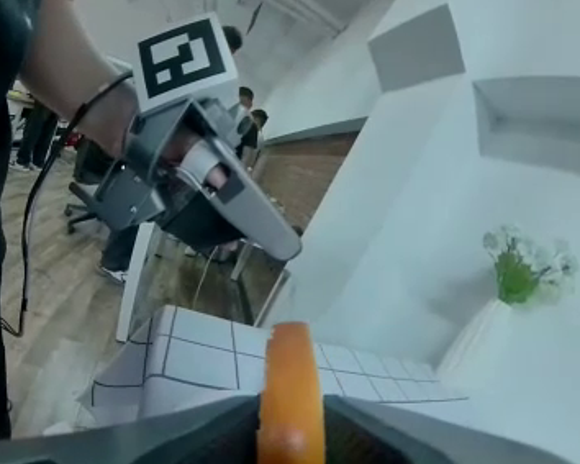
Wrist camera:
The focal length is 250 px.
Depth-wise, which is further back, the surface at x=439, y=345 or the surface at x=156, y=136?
surface at x=439, y=345

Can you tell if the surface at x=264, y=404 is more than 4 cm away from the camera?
Yes.

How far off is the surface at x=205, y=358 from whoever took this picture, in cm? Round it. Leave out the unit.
21

